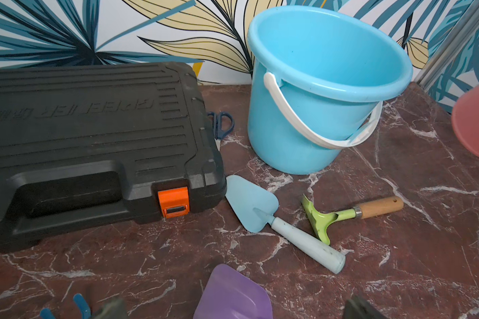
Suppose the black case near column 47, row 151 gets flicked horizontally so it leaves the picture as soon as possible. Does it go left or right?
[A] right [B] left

[B] left

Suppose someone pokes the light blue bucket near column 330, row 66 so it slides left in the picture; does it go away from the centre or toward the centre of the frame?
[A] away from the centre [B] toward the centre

[B] toward the centre

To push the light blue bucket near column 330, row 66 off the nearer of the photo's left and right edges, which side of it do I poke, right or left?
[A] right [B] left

[B] left

